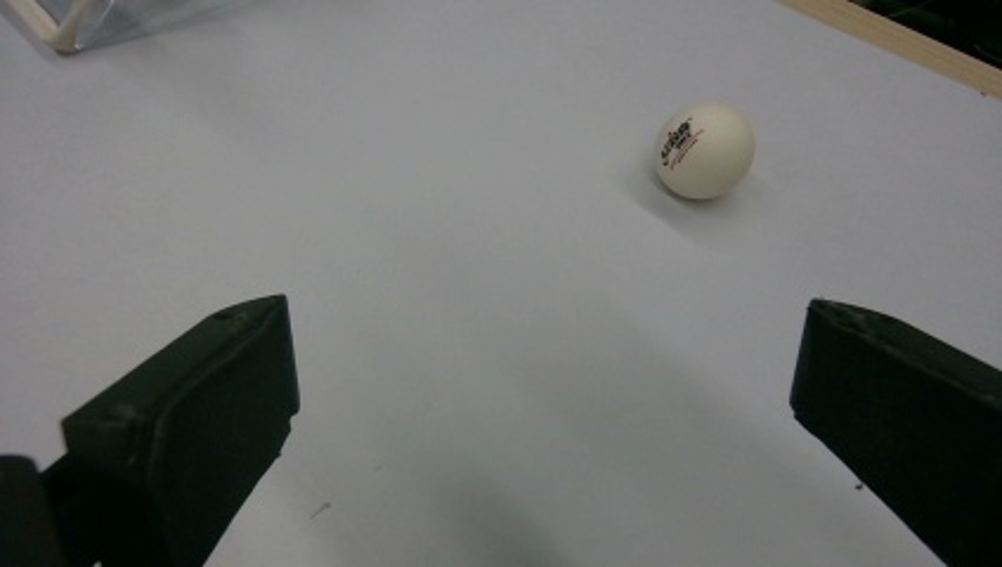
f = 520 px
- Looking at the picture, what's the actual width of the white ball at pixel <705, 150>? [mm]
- 39 millimetres
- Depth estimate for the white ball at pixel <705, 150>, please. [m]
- 0.201 metres
